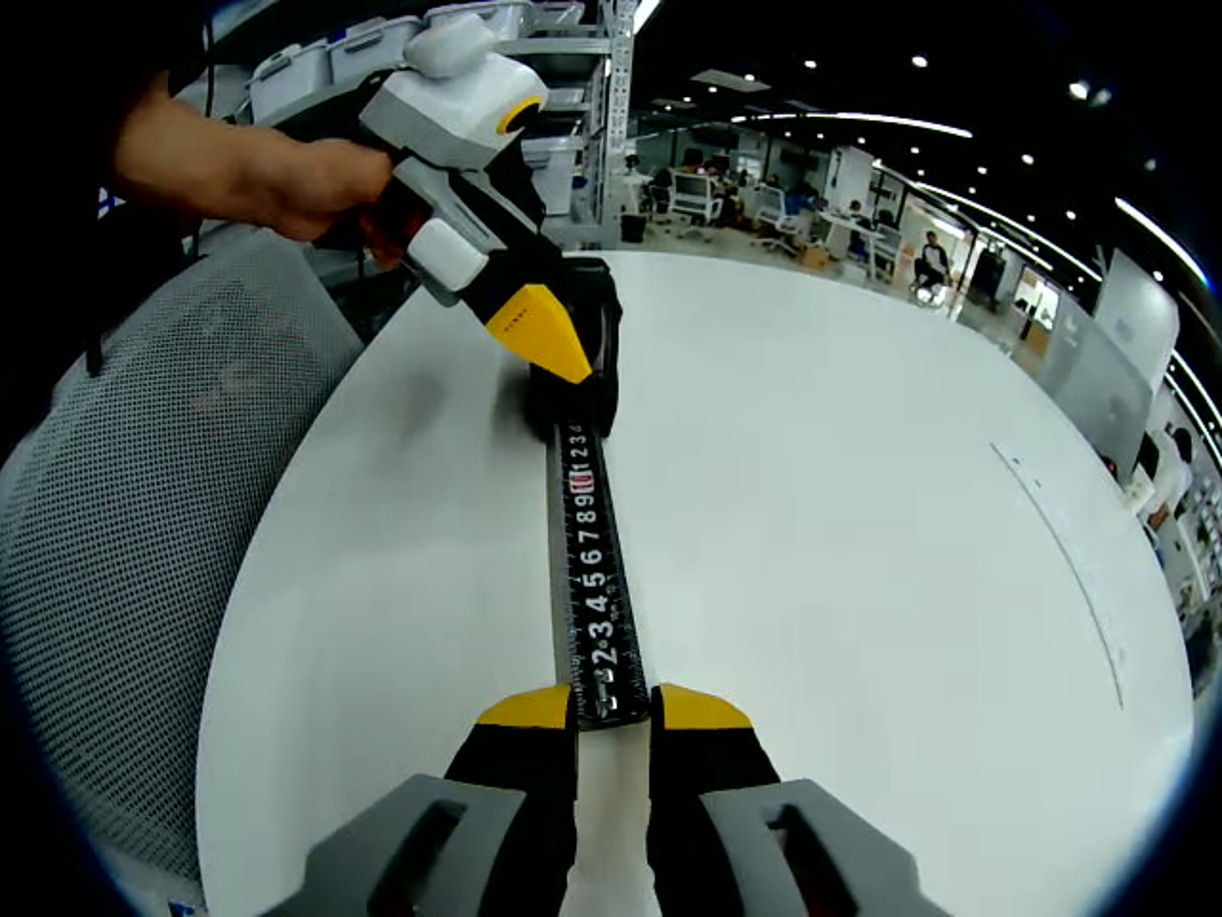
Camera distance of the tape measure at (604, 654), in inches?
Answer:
About 4.6 inches.
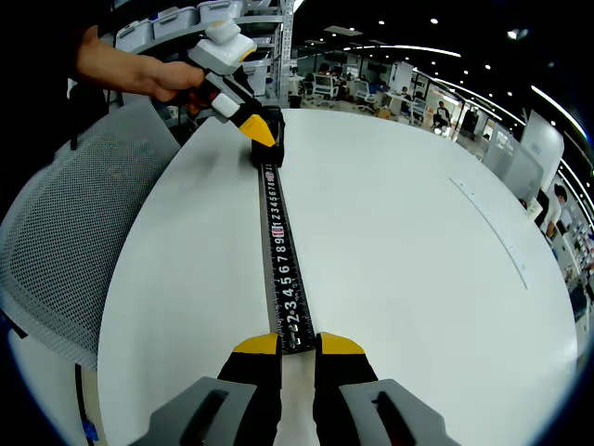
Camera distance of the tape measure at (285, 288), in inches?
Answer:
About 5.4 inches.
